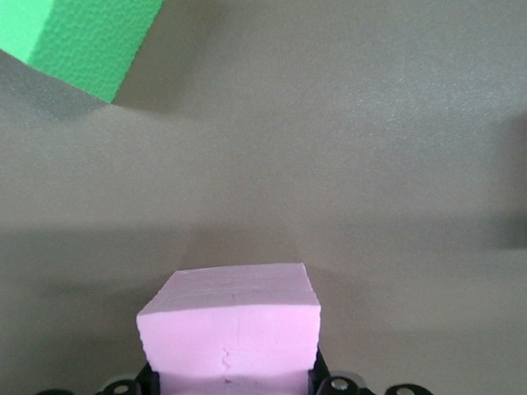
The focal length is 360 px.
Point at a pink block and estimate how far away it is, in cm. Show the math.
Location: (229, 332)
Edge pixels: (145, 352), (316, 352)
Size in pixels = 316 - 145 = 171 px
Real size: about 5.8 cm
Depth = focal length * real size / size in pixels = 360 * 5.8 / 171 = 12.2 cm
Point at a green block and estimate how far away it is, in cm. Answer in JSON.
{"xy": [82, 41], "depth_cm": 12.6}
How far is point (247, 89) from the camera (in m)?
0.166
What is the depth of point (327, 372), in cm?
12.5
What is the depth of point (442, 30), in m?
0.163
